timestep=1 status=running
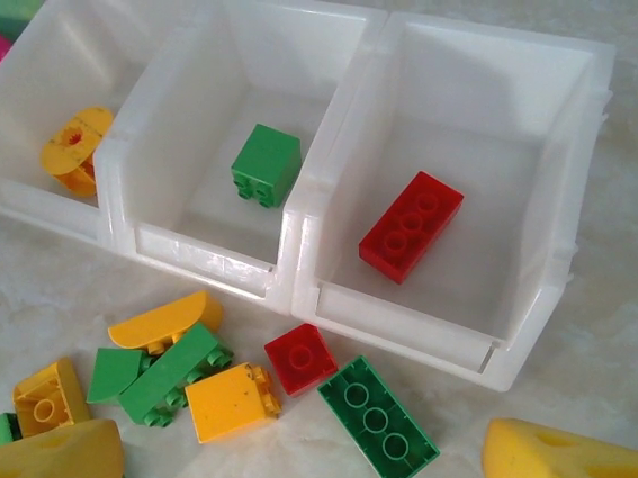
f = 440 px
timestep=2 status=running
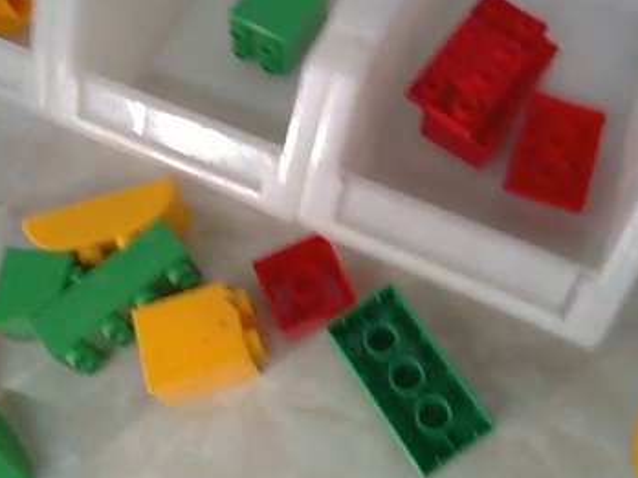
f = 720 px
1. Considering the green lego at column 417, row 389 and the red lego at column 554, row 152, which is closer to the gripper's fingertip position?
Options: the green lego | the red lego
the green lego
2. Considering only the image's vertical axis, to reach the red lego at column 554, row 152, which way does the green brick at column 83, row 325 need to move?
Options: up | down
up
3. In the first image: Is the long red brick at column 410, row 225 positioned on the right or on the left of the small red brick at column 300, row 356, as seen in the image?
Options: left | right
right
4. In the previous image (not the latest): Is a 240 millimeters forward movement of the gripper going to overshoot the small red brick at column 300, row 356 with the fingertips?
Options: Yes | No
Yes
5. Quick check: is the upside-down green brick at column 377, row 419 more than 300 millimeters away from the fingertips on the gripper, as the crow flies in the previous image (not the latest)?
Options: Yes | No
No
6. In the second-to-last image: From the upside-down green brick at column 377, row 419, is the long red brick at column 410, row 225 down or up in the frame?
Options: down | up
up
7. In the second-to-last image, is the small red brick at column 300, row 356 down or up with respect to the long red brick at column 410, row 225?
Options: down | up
down
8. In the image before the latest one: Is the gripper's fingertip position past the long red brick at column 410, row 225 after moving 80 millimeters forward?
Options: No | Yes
No
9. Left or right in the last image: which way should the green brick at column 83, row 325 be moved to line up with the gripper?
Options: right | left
right
